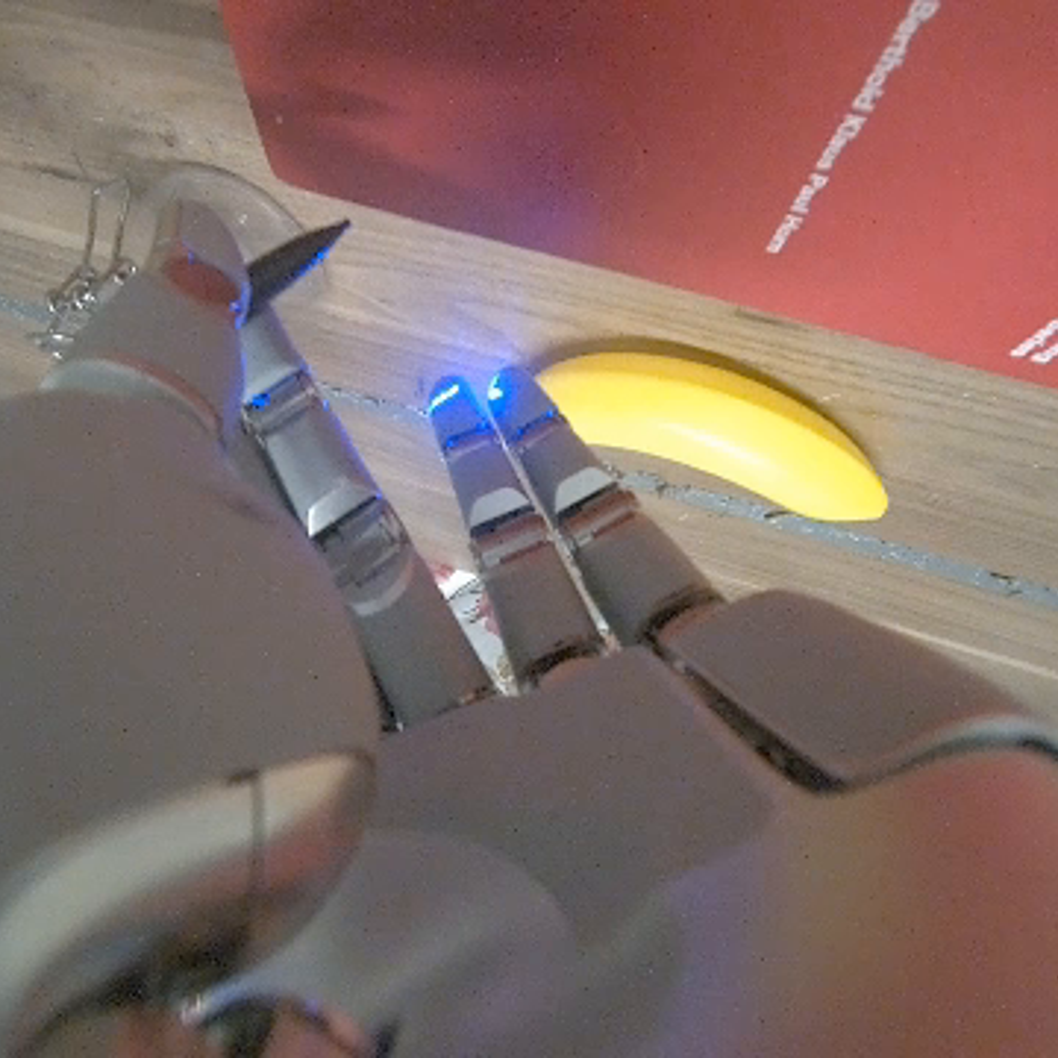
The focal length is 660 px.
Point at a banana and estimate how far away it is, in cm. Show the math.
Location: (665, 407)
Edges: (544, 368), (881, 482)
Apparent span = √((881 − 544)² + (482 − 368)²) = 356 px
True span ≈ 14.0 cm
Depth = focal length × true span / apparent span = 660 × 14.0 / 356 = 26.0 cm
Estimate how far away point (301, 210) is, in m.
0.251
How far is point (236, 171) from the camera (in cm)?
24.3
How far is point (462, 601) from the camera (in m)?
0.605
